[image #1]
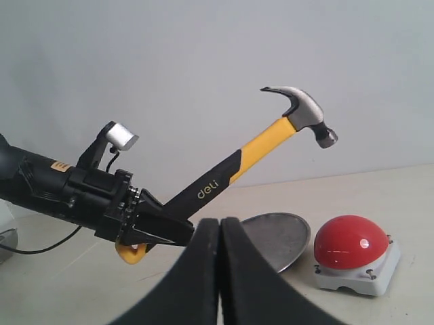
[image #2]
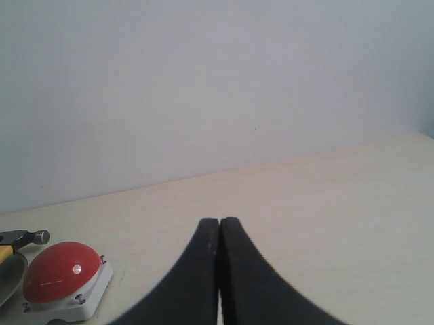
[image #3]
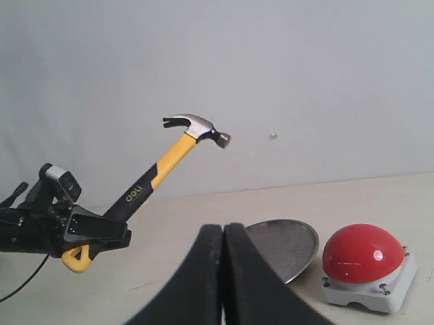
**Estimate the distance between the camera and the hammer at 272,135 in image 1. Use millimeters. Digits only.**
425

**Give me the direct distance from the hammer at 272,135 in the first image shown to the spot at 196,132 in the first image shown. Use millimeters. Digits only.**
534

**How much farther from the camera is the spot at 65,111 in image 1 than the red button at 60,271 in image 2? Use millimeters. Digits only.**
799

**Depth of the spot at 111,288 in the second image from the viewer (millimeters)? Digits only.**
450

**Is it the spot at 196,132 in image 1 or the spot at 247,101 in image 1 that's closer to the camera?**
spot at 247,101 in image 1

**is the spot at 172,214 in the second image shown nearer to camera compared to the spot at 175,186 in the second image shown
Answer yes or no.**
Yes.

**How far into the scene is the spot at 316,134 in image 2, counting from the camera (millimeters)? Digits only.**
705

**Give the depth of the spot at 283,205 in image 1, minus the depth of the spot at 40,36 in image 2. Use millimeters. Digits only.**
114

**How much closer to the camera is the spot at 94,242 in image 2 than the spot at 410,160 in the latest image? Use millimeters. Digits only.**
109

